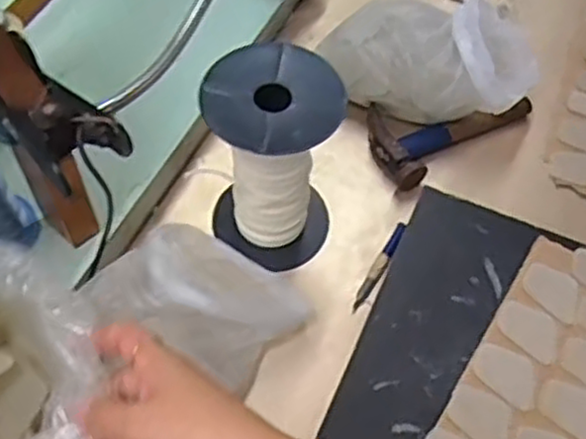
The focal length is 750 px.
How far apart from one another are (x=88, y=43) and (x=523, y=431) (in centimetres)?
51.5

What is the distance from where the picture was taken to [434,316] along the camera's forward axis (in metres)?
0.578

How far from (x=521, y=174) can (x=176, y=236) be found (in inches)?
12.45

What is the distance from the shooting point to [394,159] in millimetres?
660

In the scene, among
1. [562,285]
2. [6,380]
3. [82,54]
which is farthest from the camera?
[82,54]

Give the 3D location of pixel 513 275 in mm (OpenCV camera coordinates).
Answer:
(175, 45, 595)

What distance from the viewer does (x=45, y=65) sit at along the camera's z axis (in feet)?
2.276

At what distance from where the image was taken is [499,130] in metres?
0.701

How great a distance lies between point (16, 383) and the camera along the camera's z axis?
0.449 meters

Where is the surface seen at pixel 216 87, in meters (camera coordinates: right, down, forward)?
(-0.052, -0.090, 0.512)

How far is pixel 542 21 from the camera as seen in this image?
750 millimetres

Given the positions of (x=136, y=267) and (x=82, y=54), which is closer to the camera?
(x=136, y=267)

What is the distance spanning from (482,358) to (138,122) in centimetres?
33.5

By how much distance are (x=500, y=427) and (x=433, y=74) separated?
11.84 inches

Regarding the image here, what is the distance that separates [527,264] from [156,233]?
0.290m

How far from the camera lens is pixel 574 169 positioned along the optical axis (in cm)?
67.0

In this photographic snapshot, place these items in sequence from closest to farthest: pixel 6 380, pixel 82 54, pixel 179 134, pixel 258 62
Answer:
pixel 6 380, pixel 258 62, pixel 179 134, pixel 82 54

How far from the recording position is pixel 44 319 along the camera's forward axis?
417 mm

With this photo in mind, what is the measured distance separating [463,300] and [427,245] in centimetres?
5.6

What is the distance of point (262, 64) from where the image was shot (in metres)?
0.522

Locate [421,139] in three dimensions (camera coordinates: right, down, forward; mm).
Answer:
(119, -74, 693)

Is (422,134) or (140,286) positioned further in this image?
(422,134)

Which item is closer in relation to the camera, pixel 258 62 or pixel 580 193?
pixel 258 62
